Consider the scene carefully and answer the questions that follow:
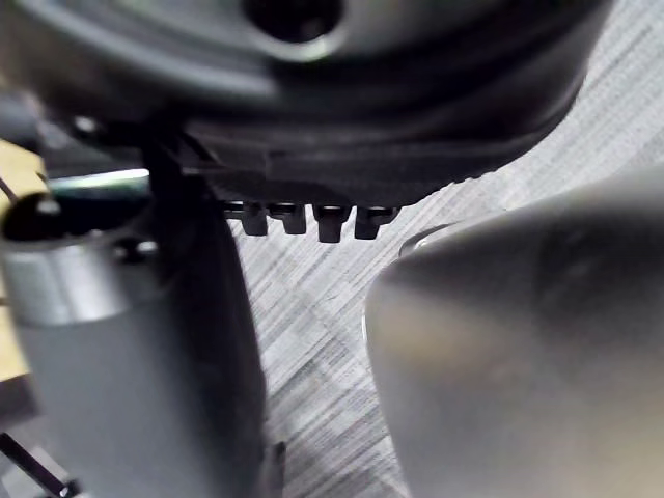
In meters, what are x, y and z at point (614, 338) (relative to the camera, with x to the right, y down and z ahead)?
(0.060, 0.018, 0.067)

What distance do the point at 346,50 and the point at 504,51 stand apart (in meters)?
0.02

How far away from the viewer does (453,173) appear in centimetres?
6.5

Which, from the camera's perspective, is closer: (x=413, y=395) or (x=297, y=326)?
(x=413, y=395)

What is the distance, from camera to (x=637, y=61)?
1.656ft

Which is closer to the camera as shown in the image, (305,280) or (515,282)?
(515,282)

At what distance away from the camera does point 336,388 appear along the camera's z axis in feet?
2.33

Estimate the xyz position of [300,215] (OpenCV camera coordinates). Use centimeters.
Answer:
(-1.4, -1.5, 11.9)

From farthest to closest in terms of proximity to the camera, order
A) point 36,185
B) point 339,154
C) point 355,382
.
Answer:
point 355,382
point 36,185
point 339,154

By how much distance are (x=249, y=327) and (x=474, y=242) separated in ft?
0.19

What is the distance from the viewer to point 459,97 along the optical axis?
0.156 ft

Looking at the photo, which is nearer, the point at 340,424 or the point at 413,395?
the point at 413,395

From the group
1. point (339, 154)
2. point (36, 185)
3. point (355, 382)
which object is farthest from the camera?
point (355, 382)

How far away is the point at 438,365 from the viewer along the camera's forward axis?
0.07 metres

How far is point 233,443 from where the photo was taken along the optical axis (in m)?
0.06

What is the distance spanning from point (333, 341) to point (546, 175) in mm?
533

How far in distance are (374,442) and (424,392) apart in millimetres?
747

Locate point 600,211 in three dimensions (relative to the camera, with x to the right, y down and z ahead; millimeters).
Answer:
(52, -8, 61)

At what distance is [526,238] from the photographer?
0.07 metres

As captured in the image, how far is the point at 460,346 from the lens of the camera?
6.6 centimetres

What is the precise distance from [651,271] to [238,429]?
7.7 cm

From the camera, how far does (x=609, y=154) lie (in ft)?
1.77
